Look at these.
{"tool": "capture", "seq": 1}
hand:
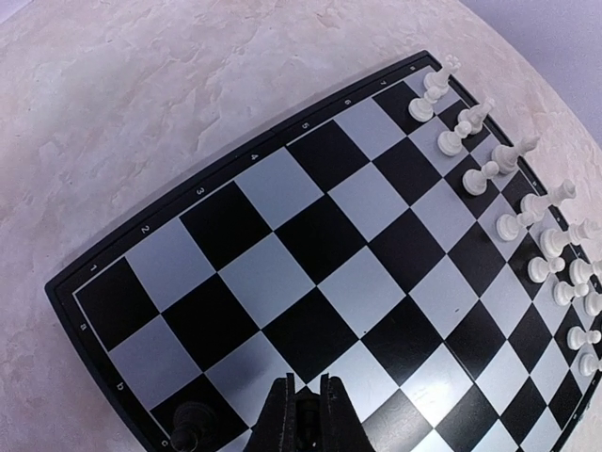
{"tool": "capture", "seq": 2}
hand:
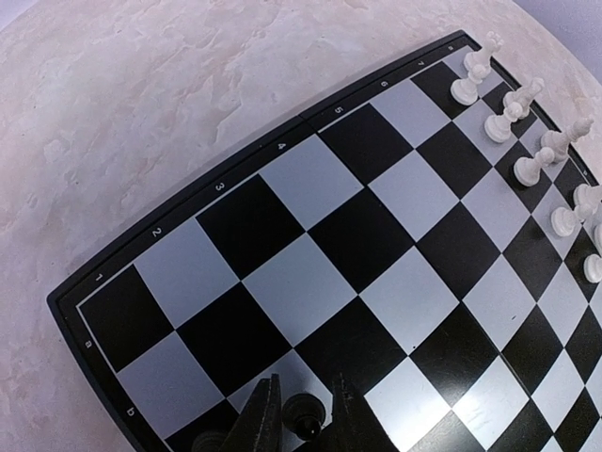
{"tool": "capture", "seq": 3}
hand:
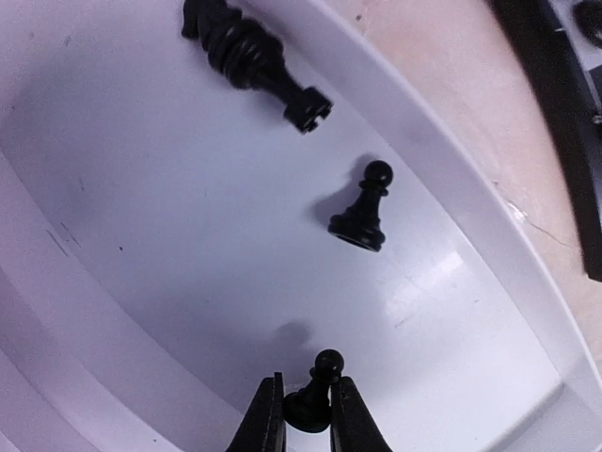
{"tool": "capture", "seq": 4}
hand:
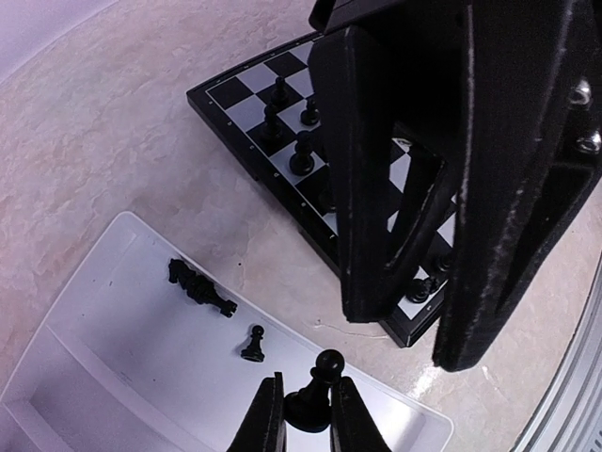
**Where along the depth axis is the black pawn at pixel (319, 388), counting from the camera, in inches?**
Its depth is about 3.4 in.

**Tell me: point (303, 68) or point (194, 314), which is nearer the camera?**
It's point (194, 314).

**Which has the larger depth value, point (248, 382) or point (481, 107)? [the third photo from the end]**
Point (481, 107) is deeper.

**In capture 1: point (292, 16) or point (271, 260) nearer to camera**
Point (271, 260) is in front.

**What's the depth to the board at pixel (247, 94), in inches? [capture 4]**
The depth is 10.9 in.

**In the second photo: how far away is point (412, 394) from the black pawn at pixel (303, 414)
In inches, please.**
Best guess: 1.8 in.

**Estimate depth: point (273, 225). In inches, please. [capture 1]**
Estimated at 6.0 in.

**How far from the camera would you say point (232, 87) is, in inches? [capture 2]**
Estimated at 6.6 in.

